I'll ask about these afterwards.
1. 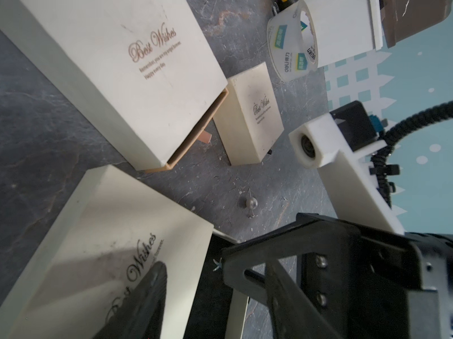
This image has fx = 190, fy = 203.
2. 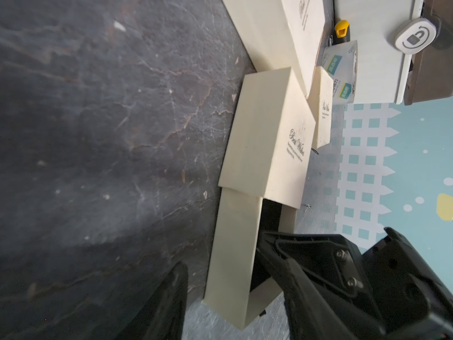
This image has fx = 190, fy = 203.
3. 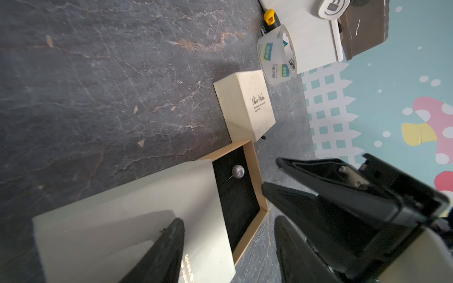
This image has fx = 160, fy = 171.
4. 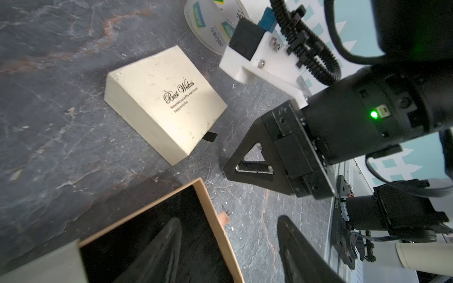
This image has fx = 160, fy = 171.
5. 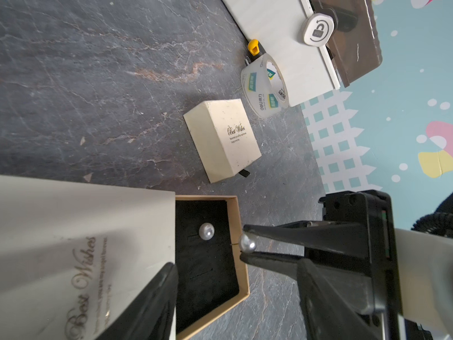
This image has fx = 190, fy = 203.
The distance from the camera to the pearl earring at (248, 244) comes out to 12.9 centimetres.
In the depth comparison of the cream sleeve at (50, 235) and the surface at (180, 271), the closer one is the cream sleeve at (50, 235).
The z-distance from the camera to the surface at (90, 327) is 9.2 centimetres.
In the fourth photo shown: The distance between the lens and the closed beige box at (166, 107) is 13.0 centimetres.
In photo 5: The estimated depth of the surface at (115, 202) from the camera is 11.2 centimetres.
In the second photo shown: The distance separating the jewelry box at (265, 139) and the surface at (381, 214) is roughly 71.3 centimetres.
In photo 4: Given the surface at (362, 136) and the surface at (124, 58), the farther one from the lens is the surface at (124, 58).
